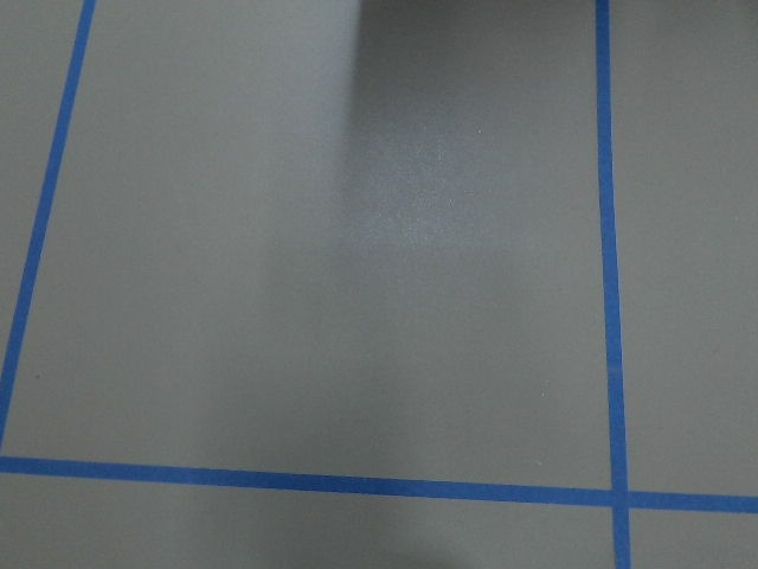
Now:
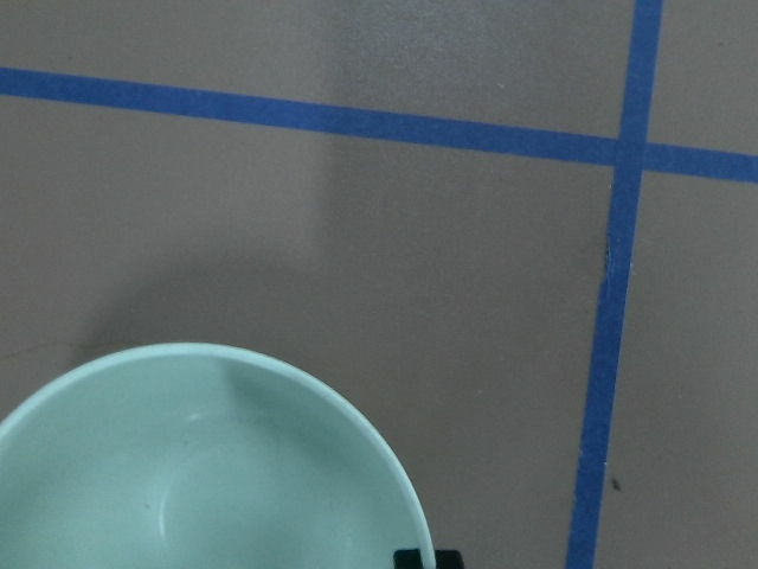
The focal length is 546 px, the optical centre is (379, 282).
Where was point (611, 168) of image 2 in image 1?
[610, 508]
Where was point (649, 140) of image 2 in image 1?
[630, 489]
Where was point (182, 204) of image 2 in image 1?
[359, 549]
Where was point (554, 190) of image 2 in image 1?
[579, 524]
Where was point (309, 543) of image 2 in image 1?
out of view
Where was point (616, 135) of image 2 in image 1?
[609, 488]
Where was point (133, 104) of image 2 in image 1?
[326, 488]
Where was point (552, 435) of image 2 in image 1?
out of view
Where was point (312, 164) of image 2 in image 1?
[434, 518]
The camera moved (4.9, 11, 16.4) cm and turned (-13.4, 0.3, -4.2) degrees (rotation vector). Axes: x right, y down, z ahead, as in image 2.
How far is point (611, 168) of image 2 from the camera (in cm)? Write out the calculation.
Match in image 1: (610, 508)
Lens distortion: small
With the camera's turn undone = (610, 508) rotated by (13.4, -0.3, 4.2) degrees = (580, 384)
Parallax in y = 384 − 168 = 216 px
Pixels from centre = 384 − 282 = 102 px
Depth = (focal length × move down − pixels from centre × move ahead) / parallax = (546 × 11 − 102 × 16.4) / 216 = (6006 − 1672.8) / 216 = 4333.2 / 216 = 20.1 cm
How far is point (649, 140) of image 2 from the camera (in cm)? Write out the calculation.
Match in image 1: (630, 489)
Lens distortion: small
With the camera's turn undone = (630, 489) rotated by (13.4, -0.3, 4.2) degrees = (601, 369)
Parallax in y = 369 − 140 = 229 px
Pixels from centre = 369 − 282 = 87 px
Depth = (focal length × move down − pixels from centre × move ahead) / parallax = (546 × 11 − 87 × 16.4) / 229 = (6006 − 1426.8) / 229 = 4579.2 / 229 = 20.0 cm
